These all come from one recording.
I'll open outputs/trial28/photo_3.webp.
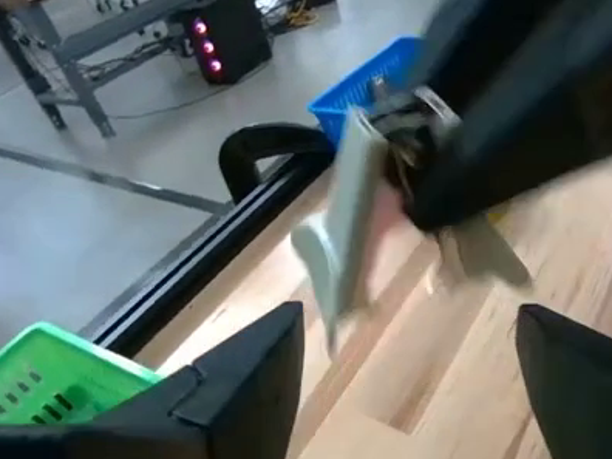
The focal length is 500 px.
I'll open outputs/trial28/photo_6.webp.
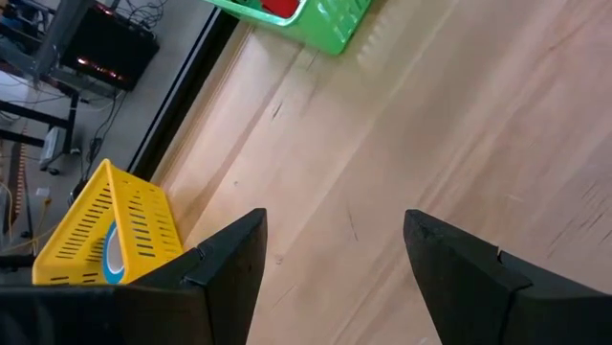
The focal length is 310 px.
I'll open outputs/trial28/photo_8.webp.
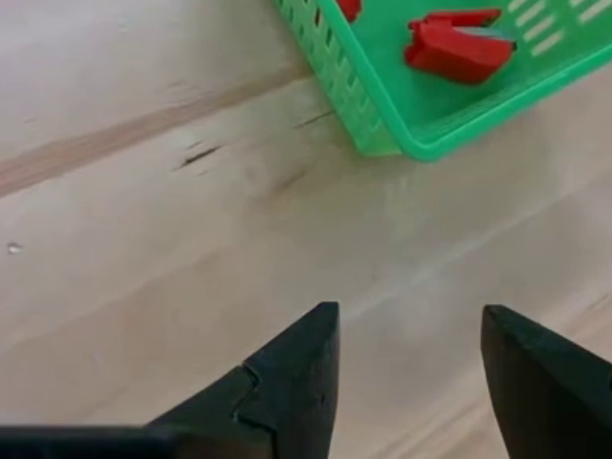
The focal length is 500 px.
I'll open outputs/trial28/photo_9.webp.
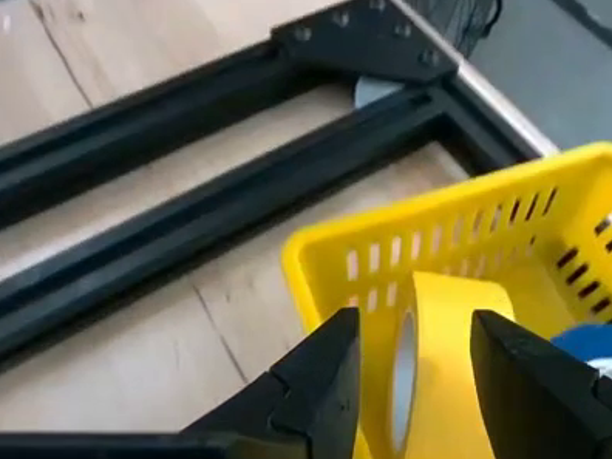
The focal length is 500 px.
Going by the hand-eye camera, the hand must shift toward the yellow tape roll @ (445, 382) down.
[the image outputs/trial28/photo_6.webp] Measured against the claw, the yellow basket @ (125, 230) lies left.
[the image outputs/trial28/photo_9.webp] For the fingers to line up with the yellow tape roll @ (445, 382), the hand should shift 0.8 centimeters right.
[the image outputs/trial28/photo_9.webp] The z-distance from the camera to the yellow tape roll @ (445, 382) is 11.7 centimeters.
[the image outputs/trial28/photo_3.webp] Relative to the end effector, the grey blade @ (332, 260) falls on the left.
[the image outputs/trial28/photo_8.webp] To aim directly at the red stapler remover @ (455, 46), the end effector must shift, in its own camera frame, up.
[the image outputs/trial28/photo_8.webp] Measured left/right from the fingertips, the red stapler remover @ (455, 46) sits 2.2 centimeters right.
